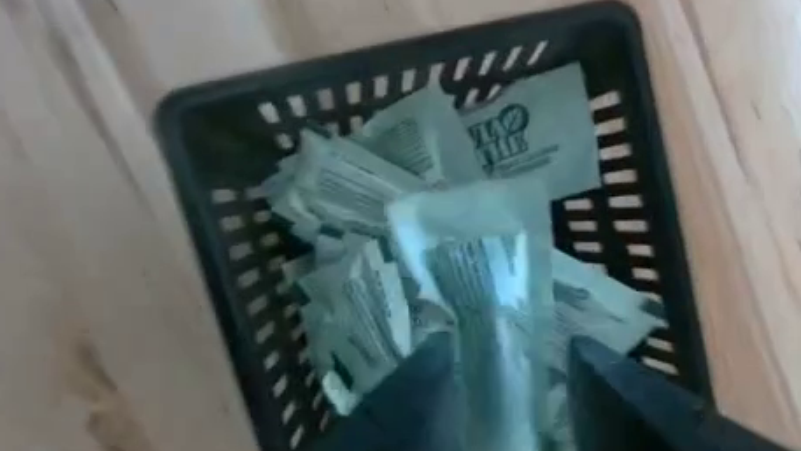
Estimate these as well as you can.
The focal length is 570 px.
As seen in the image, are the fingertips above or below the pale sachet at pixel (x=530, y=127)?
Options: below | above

below

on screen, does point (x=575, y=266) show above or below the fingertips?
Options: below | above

above

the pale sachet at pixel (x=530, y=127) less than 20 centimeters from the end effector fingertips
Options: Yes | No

Yes

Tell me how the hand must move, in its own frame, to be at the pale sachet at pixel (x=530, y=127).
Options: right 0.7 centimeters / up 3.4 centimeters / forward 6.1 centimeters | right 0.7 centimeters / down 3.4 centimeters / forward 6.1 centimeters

right 0.7 centimeters / up 3.4 centimeters / forward 6.1 centimeters

